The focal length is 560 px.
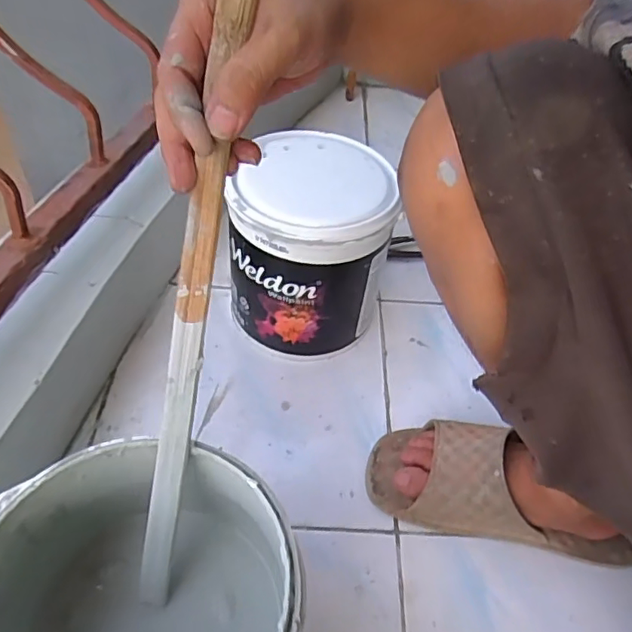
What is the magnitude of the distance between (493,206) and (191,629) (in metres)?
0.343

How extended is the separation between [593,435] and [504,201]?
0.138 metres

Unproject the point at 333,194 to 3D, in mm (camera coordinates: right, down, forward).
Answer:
(18, -118, 548)

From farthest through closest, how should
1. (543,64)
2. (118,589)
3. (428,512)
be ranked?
(428,512) > (118,589) > (543,64)

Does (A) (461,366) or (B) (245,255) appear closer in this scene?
(B) (245,255)

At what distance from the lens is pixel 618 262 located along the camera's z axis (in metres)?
0.250

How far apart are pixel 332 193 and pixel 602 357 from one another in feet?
1.119

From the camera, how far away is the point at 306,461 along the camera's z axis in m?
0.561

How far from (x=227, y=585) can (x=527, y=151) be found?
34.5 cm

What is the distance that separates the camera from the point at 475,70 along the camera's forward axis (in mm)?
259

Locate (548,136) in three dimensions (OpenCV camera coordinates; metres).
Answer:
(0.100, -0.077, 0.239)

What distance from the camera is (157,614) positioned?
0.392 meters

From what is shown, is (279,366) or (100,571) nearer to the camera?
(100,571)

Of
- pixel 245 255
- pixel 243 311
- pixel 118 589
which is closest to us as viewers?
pixel 118 589

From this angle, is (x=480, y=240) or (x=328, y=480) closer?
(x=480, y=240)

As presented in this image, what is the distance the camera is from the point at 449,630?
46.3 centimetres

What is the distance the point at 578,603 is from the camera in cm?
48.3

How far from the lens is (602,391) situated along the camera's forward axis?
0.895ft

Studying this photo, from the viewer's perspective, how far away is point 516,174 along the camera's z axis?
0.801 ft

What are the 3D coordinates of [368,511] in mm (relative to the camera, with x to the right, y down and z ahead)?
(50, 187, 527)

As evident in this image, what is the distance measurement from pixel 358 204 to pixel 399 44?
0.208m

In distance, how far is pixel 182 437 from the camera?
34.6 centimetres

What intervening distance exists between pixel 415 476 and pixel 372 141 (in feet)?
2.196
